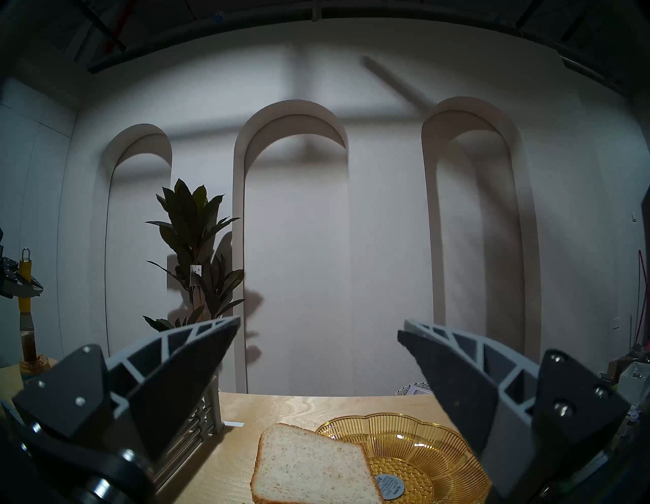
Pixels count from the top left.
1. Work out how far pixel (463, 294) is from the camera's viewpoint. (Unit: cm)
168.3 centimetres
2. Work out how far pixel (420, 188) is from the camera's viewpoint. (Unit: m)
1.570 metres
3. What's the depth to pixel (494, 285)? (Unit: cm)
166.9 centimetres
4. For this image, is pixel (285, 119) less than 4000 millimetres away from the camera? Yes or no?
yes
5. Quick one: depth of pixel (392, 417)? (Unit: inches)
12.9 inches
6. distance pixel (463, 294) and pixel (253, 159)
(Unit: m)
1.848 metres
